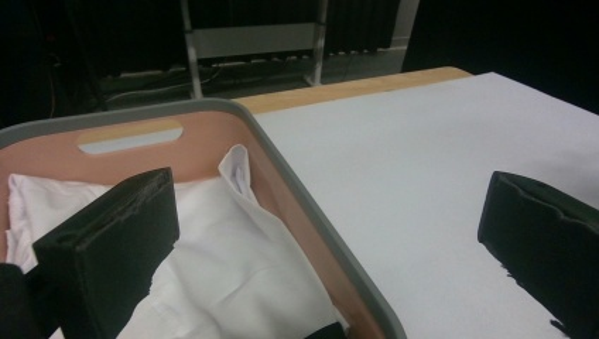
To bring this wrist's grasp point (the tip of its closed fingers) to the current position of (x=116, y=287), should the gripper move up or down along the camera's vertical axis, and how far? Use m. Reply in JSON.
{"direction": "down", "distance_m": 0.017}

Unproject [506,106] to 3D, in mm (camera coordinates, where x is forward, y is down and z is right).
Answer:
(514, -107, 349)

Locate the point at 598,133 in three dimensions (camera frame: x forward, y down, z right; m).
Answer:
(0.459, -0.055, 0.450)

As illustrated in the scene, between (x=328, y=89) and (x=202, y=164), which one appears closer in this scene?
(x=202, y=164)

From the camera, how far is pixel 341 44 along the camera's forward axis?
241.3cm

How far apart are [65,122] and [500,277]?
1.227 ft

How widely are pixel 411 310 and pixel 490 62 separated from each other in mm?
1280

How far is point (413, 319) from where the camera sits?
0.729ft

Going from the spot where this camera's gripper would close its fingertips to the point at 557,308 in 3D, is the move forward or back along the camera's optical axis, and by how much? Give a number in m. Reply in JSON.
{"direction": "back", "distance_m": 0.047}

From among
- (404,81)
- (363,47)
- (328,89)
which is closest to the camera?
(328,89)

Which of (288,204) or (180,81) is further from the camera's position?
(180,81)

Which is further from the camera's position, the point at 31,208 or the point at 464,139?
the point at 464,139

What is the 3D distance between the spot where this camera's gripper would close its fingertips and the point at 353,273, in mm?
65

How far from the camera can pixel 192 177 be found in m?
0.313

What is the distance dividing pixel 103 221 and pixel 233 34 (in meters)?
1.830

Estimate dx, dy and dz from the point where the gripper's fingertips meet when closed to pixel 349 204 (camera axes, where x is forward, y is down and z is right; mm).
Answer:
(199, 27, 41)

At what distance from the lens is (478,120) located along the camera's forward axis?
1.543 feet

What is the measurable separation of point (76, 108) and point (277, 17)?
3.903ft

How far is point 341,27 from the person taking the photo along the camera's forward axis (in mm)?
2318

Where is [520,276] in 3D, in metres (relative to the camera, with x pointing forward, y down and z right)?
(0.074, 0.026, 0.054)

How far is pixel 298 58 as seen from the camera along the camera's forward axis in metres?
2.298

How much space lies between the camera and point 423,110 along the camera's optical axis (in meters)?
0.486

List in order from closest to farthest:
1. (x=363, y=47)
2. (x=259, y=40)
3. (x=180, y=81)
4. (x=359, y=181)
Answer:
(x=359, y=181)
(x=259, y=40)
(x=180, y=81)
(x=363, y=47)

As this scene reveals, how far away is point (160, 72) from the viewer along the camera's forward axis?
2.019 m

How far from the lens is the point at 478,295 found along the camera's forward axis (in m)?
0.239

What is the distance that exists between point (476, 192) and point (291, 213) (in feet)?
0.752

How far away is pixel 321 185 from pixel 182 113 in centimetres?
15.6
